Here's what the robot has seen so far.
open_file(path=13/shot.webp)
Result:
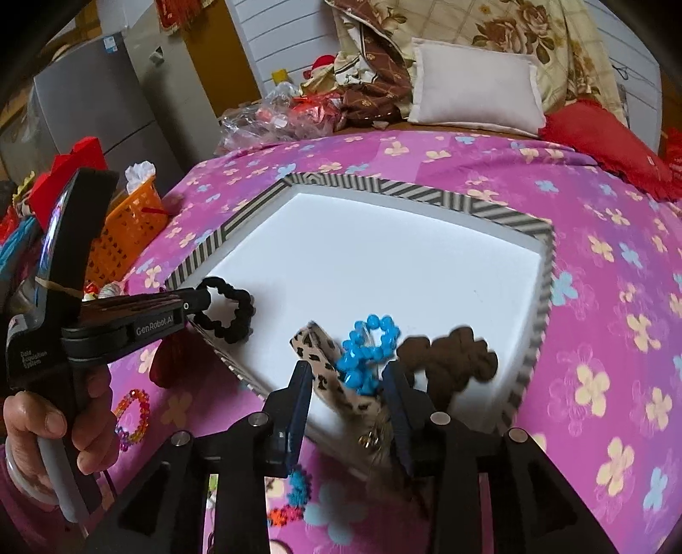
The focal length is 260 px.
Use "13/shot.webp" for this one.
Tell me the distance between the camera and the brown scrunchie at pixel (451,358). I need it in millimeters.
Close to 136 mm.
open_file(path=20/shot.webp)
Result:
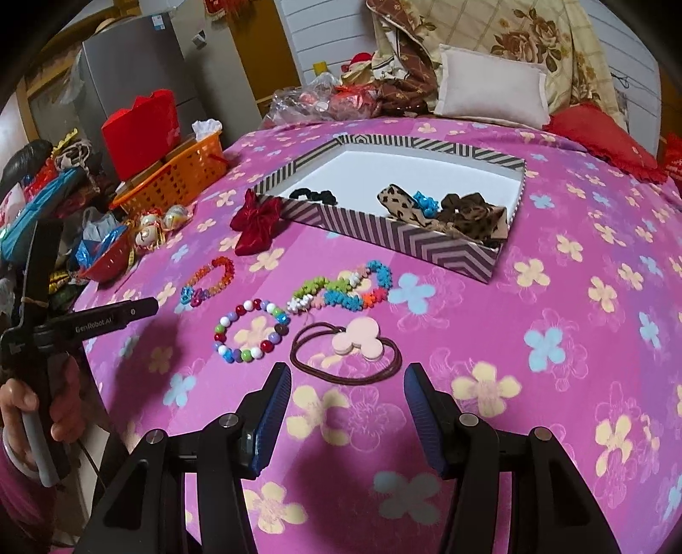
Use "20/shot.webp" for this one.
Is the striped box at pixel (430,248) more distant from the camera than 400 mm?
No.
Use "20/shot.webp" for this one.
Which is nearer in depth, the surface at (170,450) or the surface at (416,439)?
The surface at (170,450) is in front.
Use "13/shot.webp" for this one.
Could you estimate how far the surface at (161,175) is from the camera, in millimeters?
992 mm.
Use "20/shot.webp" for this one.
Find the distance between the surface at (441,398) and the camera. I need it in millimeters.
Looks like 86 mm.
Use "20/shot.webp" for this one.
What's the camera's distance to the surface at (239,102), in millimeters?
The surface at (239,102) sits about 1159 mm away.
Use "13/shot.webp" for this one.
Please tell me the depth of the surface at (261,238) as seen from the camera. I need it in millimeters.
Approximately 306 mm.
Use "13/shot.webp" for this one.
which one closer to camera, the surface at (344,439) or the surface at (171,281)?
The surface at (344,439).
